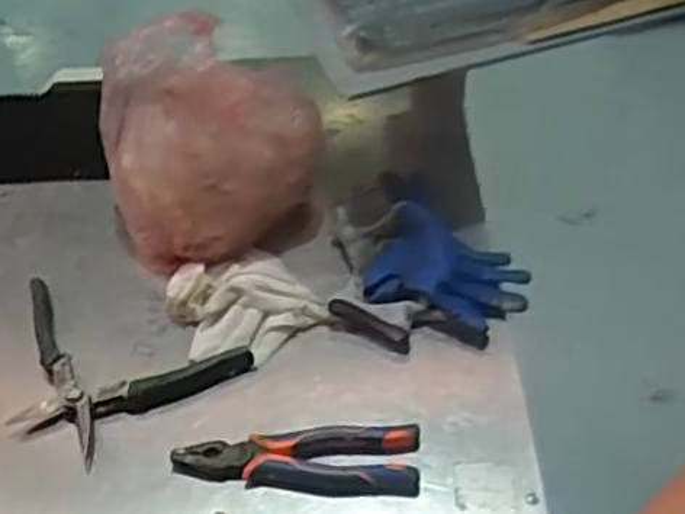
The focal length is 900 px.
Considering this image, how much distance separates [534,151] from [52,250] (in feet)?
4.060

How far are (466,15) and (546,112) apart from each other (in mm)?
1071

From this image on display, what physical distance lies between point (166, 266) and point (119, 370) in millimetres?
123

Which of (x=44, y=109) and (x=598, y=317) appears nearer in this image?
(x=44, y=109)

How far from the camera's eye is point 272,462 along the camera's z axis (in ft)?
2.333

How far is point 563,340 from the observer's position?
74.34 inches

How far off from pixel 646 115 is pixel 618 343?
486mm

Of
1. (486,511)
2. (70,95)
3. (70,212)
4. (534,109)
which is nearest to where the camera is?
(486,511)

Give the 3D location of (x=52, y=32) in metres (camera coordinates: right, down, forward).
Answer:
(-0.813, -0.630, 2.572)

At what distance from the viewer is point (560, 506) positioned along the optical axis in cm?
181.9

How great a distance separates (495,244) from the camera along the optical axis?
1894 millimetres

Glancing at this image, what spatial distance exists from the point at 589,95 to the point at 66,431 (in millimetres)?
1422

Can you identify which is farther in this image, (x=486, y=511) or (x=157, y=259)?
(x=157, y=259)

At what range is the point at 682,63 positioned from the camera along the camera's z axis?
191.6 centimetres

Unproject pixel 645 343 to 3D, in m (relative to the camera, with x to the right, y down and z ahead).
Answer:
(0.633, 0.181, 1.871)

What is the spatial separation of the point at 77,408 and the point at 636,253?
1.457 metres

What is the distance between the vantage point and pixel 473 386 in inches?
30.04

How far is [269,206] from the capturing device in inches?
33.95

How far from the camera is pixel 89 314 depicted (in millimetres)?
818

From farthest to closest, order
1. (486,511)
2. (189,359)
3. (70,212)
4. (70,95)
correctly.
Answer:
(70,95)
(70,212)
(189,359)
(486,511)

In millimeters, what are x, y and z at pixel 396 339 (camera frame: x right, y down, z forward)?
(48, 72, 791)

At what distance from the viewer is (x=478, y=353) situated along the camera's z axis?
782 millimetres
